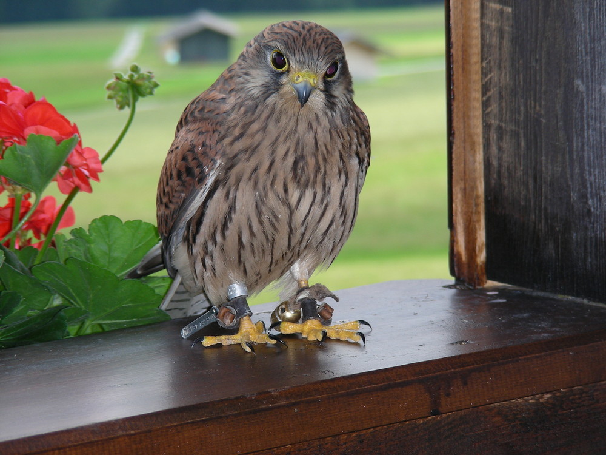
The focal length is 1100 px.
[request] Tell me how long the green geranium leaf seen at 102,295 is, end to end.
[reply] close to 8.1 cm
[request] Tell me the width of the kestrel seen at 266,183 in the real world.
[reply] That'd be about 11.2 cm.
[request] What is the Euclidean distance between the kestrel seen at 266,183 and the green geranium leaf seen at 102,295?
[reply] Roughly 11.2 cm.
